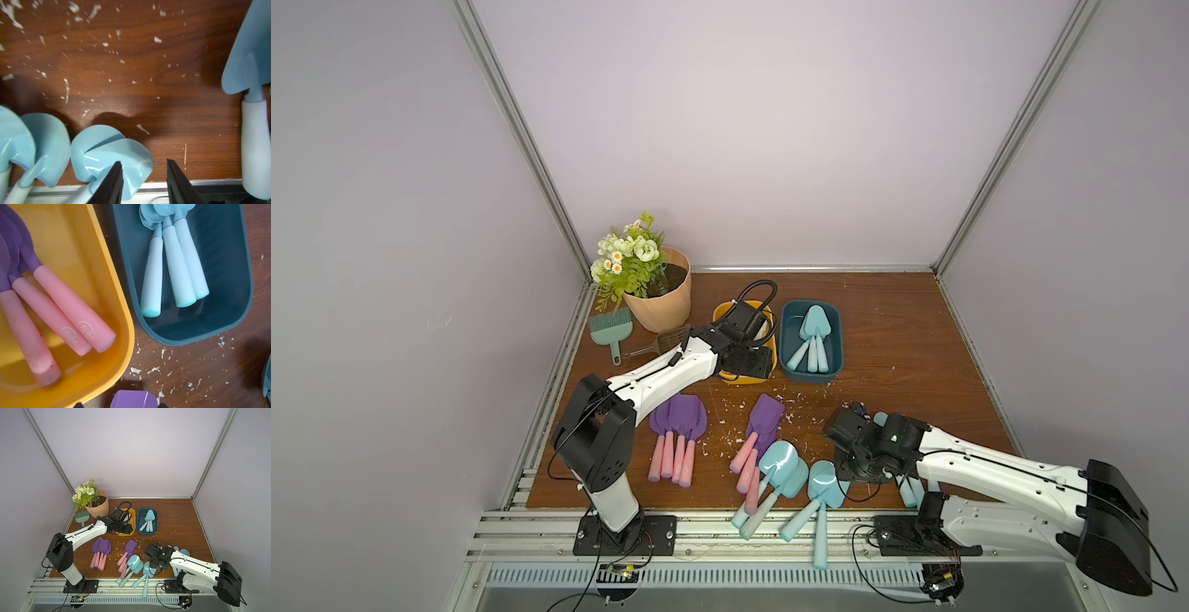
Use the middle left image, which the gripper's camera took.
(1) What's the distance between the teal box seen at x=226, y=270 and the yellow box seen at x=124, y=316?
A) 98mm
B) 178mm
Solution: B
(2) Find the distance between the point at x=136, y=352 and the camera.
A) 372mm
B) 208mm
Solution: B
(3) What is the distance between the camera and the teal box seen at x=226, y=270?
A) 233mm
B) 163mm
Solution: A
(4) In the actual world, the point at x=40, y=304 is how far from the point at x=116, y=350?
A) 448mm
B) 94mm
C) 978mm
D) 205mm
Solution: B
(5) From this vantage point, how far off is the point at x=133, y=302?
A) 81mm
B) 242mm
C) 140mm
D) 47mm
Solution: C
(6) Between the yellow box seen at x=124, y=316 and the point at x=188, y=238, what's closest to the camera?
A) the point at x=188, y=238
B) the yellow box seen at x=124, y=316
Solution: B
